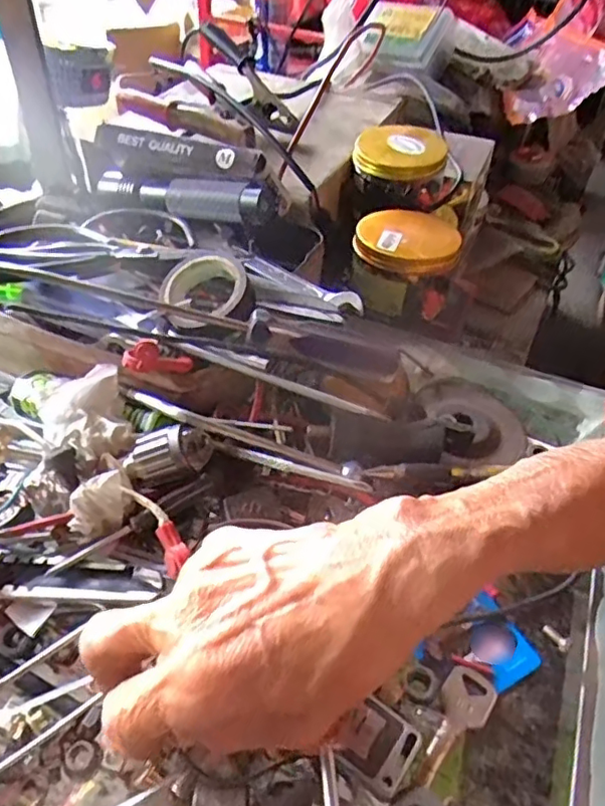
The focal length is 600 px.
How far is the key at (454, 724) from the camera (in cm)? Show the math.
Endpoints: (462, 665), (428, 788)
Physical size ≈ 5.7 cm
Size in pixels = √((462 − 428)² + (788 − 665)²) = 128 px
Depth = focal length × physical size ÷ size in pixels = 600 × 5.7 ÷ 128 = 26.7 cm
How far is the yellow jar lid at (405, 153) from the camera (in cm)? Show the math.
Endpoints: (352, 150), (447, 156)
Physical size ≈ 8.3 cm
Size in pixels = √((447 − 352)² + (156 − 150)²) = 95 px
Depth = focal length × physical size ÷ size in pixels = 600 × 8.3 ÷ 95 = 52.4 cm
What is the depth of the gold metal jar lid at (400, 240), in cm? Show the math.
Endpoints: (354, 233), (459, 253)
Physical size ≈ 8.4 cm
Size in pixels = √((459 − 354)² + (253 − 233)²) = 107 px
Depth = focal length × physical size ÷ size in pixels = 600 × 8.4 ÷ 107 = 47.1 cm
